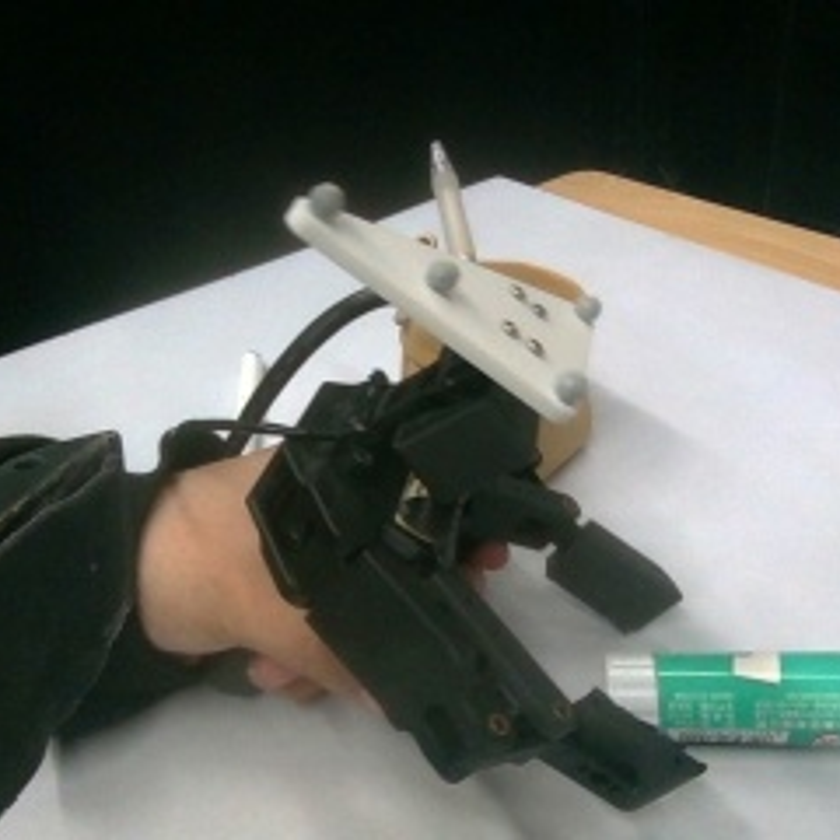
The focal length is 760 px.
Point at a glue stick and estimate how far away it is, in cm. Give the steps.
Location: (719, 698)
Opposite edges: (787, 652), (787, 743)
Size in pixels = 743 − 652 = 91 px
True size ≈ 2.4 cm
Distance from the camera = focal length × true size ÷ size in pixels = 760 × 2.4 ÷ 91 = 20.0 cm
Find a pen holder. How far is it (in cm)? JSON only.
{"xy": [568, 442], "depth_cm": 32.5}
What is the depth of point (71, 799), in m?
0.24
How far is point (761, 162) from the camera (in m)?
1.49
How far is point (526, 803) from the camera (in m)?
0.22
